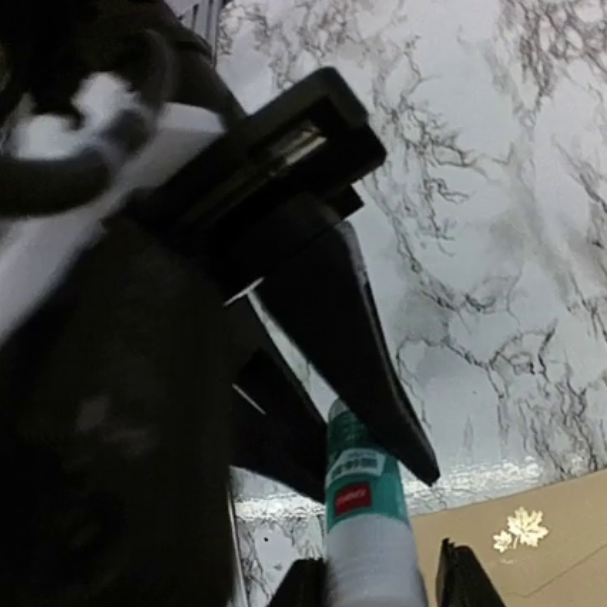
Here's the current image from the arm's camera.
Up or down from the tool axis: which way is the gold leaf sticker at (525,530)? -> Down
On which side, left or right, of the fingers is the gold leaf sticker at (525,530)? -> Right
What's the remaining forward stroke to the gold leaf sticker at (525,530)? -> 11.6 centimetres
